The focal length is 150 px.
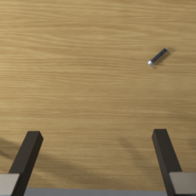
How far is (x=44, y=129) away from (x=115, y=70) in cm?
17.6

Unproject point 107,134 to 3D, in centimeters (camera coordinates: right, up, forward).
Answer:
(1.7, -6.8, 27.6)

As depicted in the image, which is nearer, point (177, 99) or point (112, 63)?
point (112, 63)

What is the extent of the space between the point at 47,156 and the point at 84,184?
200 mm

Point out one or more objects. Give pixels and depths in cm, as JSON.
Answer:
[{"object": "bolt", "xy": [156, 56], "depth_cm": 16.0}]

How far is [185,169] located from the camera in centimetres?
36.9

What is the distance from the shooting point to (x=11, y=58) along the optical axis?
178 millimetres

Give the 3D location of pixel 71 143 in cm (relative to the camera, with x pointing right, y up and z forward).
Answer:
(-5.3, -9.3, 30.4)

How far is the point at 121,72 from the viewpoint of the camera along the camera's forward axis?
18.3cm

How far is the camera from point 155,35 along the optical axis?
5.91 inches

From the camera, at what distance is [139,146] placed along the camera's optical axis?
30.2 centimetres

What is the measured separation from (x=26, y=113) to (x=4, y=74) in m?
0.074

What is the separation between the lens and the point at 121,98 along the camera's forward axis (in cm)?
21.3

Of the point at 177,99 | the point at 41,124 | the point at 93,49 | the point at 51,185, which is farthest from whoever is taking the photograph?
the point at 51,185

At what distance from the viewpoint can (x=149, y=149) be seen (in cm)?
30.7

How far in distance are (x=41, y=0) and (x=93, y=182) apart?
475 millimetres

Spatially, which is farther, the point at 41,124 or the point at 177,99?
the point at 41,124

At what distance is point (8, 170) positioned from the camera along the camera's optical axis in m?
0.414
